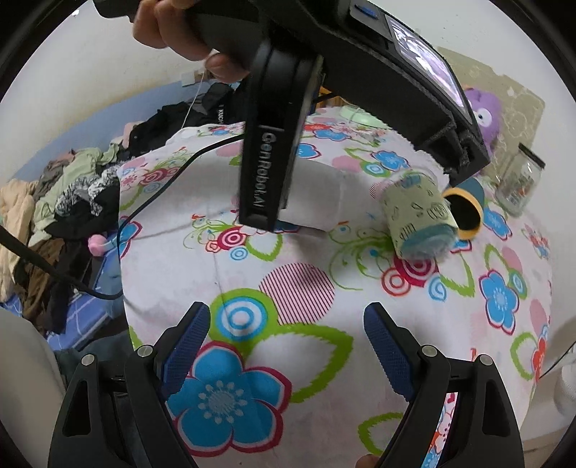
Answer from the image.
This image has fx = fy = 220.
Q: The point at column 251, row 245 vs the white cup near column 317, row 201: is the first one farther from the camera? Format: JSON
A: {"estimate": true}
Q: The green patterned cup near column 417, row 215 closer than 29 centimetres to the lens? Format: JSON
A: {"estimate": true}
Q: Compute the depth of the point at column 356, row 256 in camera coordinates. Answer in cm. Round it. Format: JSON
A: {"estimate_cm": 20}
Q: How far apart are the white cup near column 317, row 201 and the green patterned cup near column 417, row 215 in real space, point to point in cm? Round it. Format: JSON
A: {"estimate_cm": 9}
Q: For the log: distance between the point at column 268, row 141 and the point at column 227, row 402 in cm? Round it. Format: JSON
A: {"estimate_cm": 15}
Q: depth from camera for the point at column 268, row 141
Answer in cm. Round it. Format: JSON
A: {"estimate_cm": 7}
